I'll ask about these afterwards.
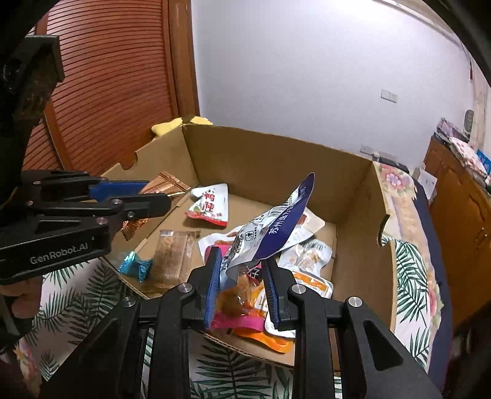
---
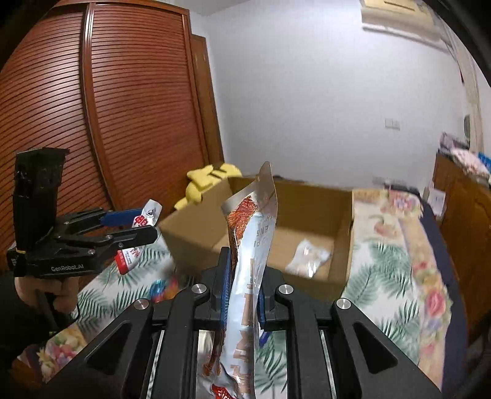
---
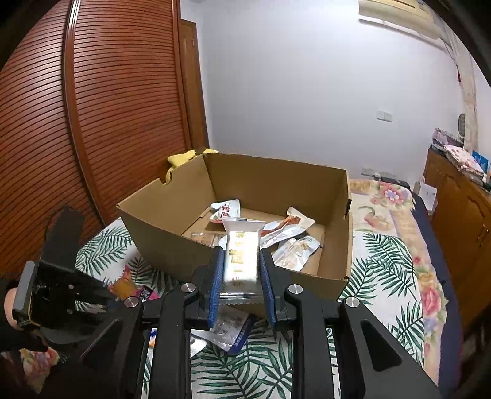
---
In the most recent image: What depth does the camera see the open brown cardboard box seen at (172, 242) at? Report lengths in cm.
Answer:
Maybe 19.5 centimeters.
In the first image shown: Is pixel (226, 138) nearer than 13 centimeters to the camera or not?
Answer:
no
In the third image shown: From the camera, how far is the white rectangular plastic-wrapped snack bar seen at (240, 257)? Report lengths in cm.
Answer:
Depth: 11.5 centimeters.
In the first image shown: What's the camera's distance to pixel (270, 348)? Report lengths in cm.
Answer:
Depth: 15.4 centimeters.
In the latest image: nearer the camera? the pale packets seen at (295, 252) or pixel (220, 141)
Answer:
The pale packets seen at (295, 252).
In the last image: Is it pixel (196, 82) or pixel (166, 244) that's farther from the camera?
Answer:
Pixel (196, 82), by depth.
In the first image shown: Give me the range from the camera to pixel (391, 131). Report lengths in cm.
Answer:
Close to 128.7 centimeters.
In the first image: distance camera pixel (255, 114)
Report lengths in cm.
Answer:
About 182.9 centimeters from the camera.
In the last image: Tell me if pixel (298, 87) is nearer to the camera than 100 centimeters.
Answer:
no
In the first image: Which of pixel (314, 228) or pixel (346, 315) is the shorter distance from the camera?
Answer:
Pixel (346, 315), it seems.
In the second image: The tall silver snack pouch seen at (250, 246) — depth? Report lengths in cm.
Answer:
Maybe 10.9 centimeters.
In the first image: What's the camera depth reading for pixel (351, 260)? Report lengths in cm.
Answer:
I'd estimate 17.0 centimeters.
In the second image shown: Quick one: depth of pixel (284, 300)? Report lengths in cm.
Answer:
Somewhere near 7.4 centimeters.
